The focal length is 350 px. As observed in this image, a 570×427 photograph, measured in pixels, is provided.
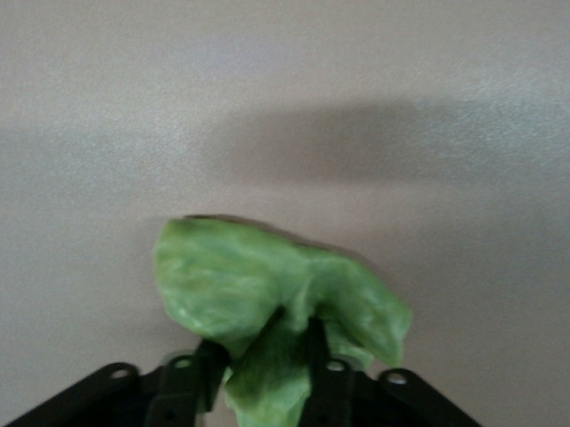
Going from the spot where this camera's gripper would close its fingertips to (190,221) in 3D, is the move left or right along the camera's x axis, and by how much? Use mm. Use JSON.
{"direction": "left", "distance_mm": 29}

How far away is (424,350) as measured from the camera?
15.3 centimetres

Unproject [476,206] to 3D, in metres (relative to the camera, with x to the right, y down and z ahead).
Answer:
(0.076, -0.004, 0.139)

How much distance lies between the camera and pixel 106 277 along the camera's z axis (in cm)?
14.8

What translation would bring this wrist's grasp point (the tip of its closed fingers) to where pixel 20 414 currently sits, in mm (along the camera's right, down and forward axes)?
(-117, 32, 0)

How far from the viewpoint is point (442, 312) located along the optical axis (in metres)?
0.15

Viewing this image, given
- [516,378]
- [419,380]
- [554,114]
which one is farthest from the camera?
[516,378]

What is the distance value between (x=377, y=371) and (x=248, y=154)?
0.11 meters

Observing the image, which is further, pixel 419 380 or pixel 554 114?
pixel 554 114

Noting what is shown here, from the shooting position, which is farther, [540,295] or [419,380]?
[540,295]

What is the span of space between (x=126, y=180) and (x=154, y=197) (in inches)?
0.51

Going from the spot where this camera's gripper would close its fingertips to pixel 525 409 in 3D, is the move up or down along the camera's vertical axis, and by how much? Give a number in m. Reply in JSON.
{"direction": "down", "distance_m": 0.027}

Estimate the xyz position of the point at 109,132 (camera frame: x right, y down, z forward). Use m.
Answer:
(-0.070, -0.034, 0.135)

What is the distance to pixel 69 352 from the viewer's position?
0.514 feet

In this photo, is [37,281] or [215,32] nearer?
[215,32]

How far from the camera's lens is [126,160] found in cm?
13.7

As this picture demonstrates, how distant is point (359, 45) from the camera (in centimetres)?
12.7

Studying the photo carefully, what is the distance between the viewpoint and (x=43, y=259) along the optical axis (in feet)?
0.48

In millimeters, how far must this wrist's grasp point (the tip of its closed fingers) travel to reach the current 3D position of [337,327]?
43

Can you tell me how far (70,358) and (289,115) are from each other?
14.7 centimetres

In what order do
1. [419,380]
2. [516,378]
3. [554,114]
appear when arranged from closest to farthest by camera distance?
1. [419,380]
2. [554,114]
3. [516,378]

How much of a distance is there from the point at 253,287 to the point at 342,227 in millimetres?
43

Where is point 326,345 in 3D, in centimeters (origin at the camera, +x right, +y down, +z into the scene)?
(1.5, 5.0, 13.5)

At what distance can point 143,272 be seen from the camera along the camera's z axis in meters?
0.15

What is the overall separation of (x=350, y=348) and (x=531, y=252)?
85mm

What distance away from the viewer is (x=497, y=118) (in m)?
0.13

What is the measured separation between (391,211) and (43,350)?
168 mm
